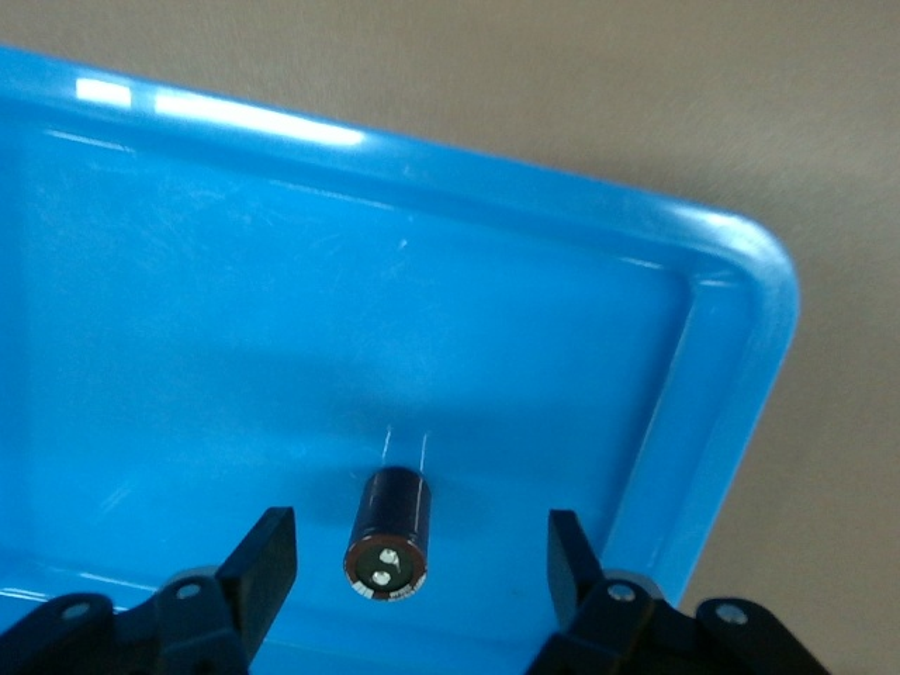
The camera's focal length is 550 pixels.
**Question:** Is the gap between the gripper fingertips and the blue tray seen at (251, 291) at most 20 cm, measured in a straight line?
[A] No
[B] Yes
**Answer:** B

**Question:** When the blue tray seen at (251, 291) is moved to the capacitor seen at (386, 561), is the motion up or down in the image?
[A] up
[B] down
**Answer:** B

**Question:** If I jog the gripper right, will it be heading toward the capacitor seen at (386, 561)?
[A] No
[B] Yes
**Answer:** A

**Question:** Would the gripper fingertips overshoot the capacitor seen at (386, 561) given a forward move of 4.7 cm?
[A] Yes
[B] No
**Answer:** A

